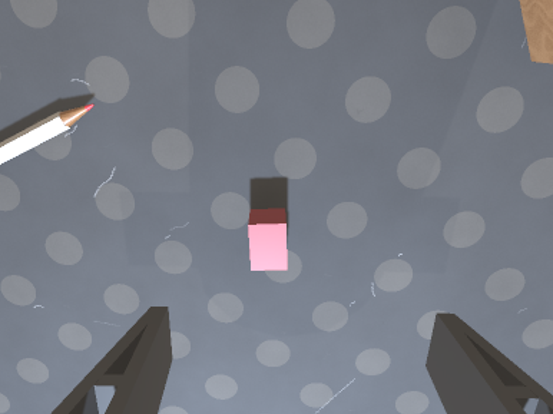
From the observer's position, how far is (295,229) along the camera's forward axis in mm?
225

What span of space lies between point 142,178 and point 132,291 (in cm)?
6.8

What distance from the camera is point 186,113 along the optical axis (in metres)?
0.202

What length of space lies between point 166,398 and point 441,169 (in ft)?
0.698

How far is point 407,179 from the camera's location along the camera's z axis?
216 millimetres

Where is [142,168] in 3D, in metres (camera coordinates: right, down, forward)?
(-0.067, -0.019, 0.212)

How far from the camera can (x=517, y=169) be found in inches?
8.45

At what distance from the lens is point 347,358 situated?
256 millimetres

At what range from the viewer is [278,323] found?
0.246 m

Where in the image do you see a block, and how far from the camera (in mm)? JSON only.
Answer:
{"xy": [268, 239], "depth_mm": 205}

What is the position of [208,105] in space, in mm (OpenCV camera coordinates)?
(-32, -47, 201)

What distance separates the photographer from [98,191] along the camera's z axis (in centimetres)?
21.6

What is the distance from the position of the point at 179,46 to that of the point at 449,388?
16.7cm

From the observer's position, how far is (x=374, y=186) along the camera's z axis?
0.711 feet
